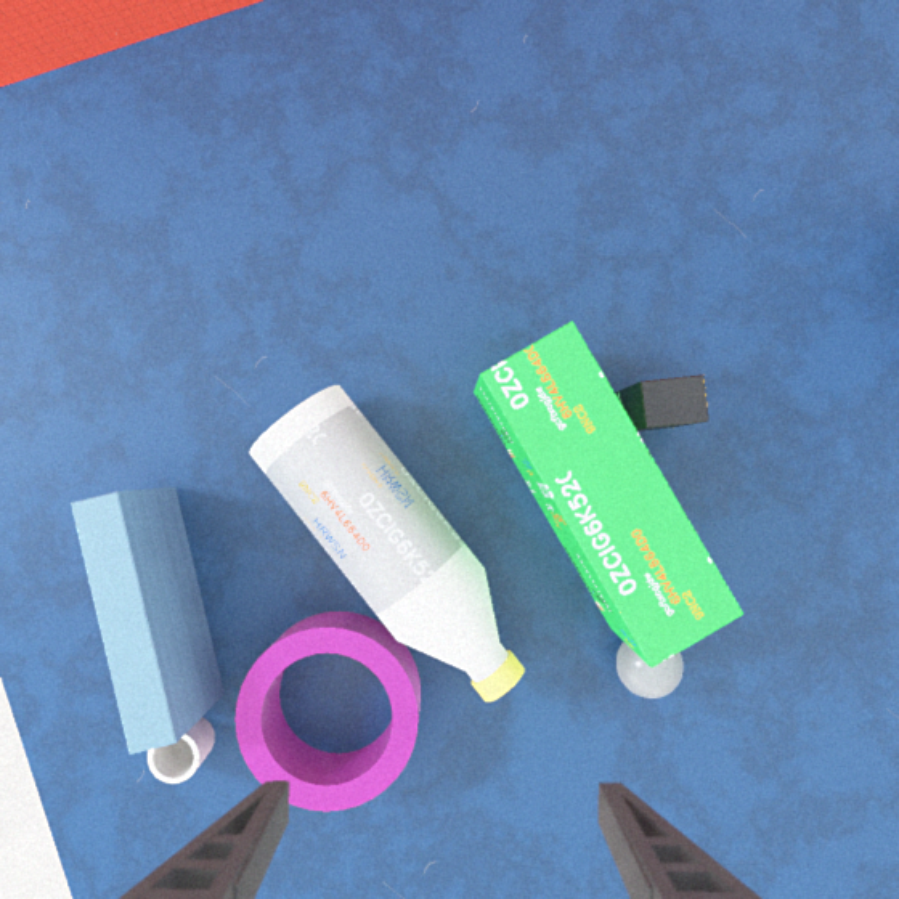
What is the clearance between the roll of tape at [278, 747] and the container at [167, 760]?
Roughly 3.0cm
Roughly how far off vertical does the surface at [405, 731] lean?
Roughly 90°
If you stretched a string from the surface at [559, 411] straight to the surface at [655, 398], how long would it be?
Roughly 6.4cm
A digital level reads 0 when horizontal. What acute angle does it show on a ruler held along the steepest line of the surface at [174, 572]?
Roughly 90°
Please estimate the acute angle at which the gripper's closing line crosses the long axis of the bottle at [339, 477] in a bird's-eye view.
Roughly 51°
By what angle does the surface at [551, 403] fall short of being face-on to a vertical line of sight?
Roughly 0°
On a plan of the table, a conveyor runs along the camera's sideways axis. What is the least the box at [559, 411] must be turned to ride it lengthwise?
Roughly 60°
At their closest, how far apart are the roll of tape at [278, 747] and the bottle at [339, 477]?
Roughly 0.6cm
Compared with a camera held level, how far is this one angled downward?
Roughly 89°
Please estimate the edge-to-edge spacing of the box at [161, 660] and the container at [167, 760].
Roughly 0.7cm
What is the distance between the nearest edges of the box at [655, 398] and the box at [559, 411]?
Roughly 1.1cm
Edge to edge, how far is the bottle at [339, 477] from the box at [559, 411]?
Roughly 5.0cm
